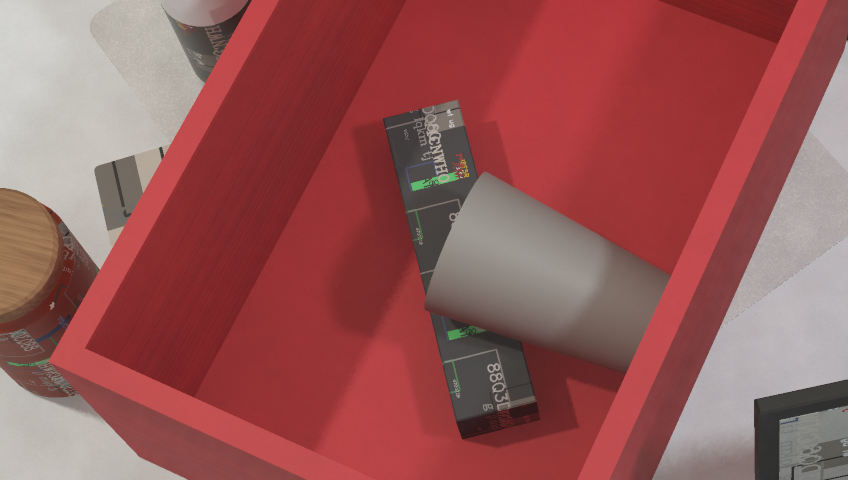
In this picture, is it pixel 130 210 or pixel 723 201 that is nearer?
pixel 723 201

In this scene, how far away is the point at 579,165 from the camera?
3.490ft

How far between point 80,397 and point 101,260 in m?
0.082

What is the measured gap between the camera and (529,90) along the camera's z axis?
1.085m

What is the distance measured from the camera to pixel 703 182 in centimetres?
105.2

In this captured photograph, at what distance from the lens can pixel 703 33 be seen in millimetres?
1086

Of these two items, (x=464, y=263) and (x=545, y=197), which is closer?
(x=464, y=263)

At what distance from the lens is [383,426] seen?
102.0cm

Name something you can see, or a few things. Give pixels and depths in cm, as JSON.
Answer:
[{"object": "box", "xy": [431, 211], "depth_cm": 102.5}]

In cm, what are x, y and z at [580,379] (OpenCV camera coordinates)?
(8.5, 7.6, 101.7)

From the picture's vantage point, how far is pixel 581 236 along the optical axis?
3.110ft

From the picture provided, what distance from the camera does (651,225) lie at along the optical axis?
104.6 centimetres

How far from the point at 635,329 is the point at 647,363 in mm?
91

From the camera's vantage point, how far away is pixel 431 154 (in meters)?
1.037

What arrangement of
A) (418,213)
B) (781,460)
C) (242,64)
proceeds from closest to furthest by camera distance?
(781,460)
(242,64)
(418,213)

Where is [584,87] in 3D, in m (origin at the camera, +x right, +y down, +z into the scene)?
(0.092, -0.088, 1.082)

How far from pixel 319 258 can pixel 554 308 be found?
178 millimetres

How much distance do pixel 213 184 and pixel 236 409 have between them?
0.490 feet
